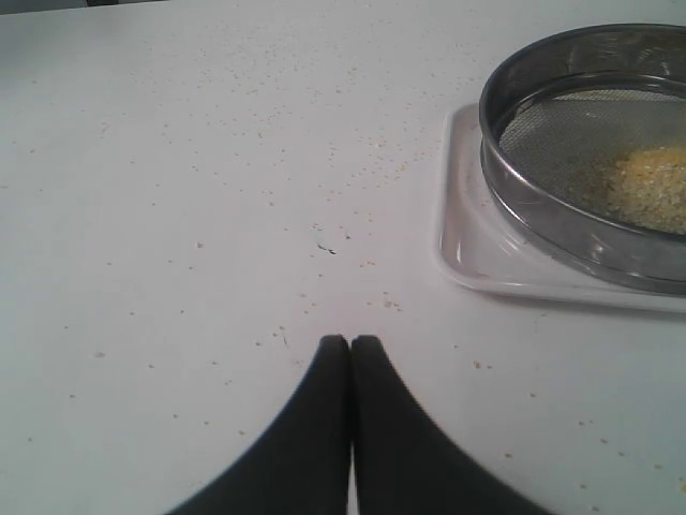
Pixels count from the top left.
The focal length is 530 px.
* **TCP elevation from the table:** 13.0 cm
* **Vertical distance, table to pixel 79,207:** 0.0 cm
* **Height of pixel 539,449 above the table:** 0.0 cm
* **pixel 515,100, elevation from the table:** 2.6 cm
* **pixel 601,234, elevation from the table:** 4.0 cm
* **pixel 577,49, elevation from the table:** 4.9 cm
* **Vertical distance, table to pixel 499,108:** 3.0 cm
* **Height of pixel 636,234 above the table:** 4.7 cm
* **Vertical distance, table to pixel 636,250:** 3.6 cm
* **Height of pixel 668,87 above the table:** 1.9 cm
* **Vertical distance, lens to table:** 23.6 cm
